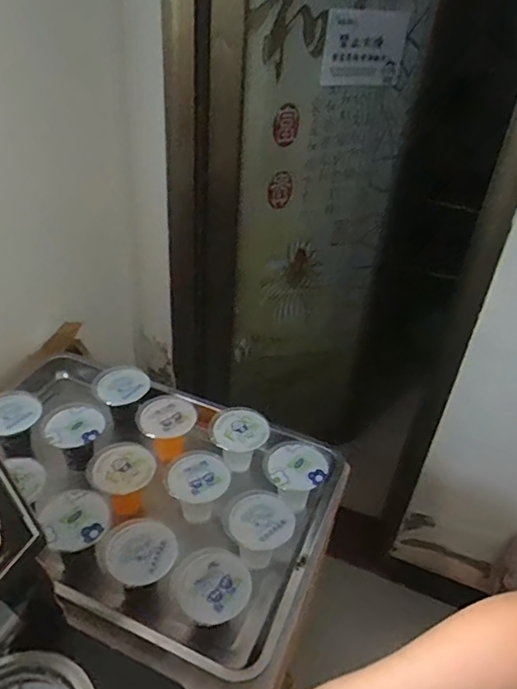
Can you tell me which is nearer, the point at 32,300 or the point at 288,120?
the point at 288,120

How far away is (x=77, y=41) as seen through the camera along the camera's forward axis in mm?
1074

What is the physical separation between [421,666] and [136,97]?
1.11 meters

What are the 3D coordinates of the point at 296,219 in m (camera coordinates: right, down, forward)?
(0.103, -0.338, 1.461)

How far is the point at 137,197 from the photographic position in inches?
50.46

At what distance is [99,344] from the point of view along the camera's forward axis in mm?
1466

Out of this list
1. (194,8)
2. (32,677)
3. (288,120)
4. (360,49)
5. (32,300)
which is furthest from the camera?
(32,300)

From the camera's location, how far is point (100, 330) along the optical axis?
4.780ft

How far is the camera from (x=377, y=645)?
1593mm

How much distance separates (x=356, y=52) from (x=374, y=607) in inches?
58.35

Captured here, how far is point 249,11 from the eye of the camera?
1.02 metres

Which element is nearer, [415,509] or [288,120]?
[288,120]

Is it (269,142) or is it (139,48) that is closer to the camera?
(139,48)

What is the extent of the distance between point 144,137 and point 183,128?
0.09 meters

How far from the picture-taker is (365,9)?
3.384 ft

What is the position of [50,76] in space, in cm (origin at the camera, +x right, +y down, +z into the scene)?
(-43.6, -56.3, 113.5)

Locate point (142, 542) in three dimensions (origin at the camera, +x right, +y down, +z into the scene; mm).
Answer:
(-145, 246, 671)

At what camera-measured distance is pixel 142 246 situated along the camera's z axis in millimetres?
1347

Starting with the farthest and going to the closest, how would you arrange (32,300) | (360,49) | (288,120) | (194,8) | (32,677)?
1. (32,300)
2. (288,120)
3. (360,49)
4. (194,8)
5. (32,677)

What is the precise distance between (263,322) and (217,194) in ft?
1.45

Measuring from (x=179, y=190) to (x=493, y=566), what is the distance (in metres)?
1.31

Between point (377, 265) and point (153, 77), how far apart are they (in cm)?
75.1

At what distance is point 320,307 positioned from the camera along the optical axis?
1617 millimetres
